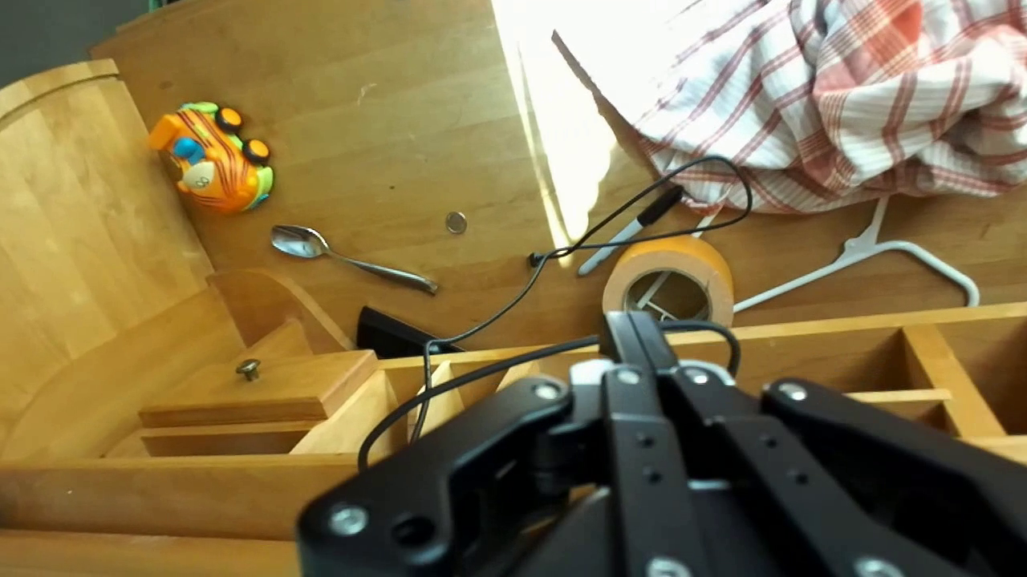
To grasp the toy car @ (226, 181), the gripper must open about 8.5 centimeters.
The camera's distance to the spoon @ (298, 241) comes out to 68.8 centimeters.
